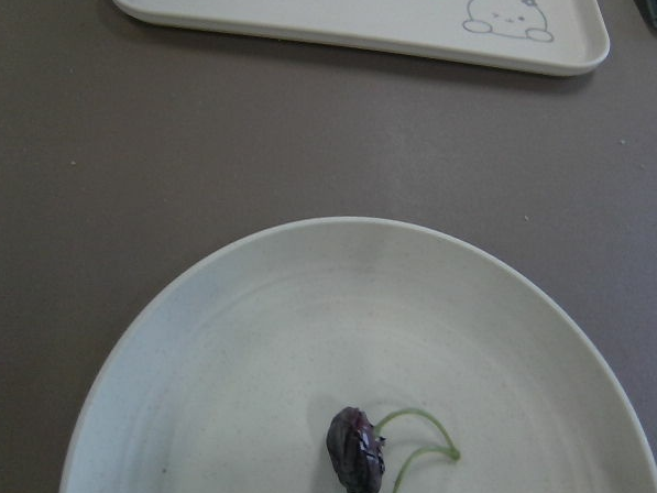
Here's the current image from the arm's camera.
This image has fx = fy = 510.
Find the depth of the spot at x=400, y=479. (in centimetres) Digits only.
19.0
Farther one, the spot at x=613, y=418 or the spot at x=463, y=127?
spot at x=463, y=127
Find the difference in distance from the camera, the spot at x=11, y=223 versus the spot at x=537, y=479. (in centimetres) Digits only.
3.3
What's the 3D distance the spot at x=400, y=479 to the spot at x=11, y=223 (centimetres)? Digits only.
19.8
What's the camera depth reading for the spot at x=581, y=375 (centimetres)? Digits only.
19.8
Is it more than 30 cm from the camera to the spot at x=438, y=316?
Nope.
